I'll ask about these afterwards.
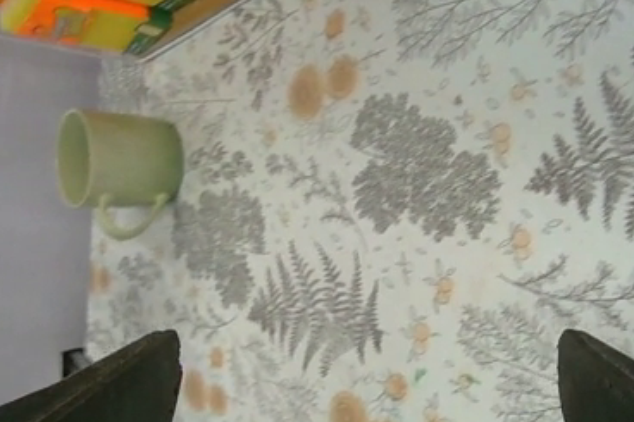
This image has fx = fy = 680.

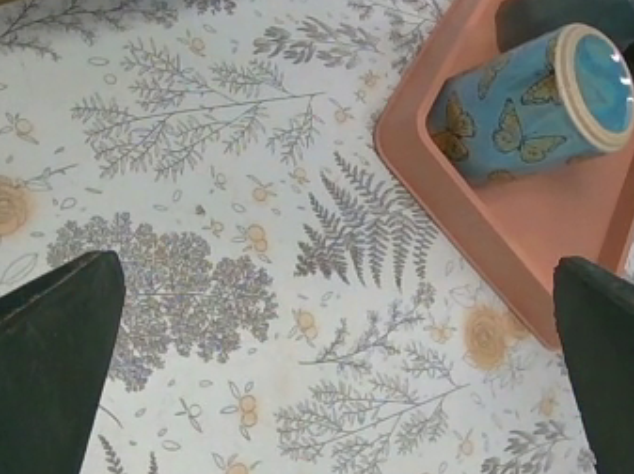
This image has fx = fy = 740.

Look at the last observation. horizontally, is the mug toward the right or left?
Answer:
right
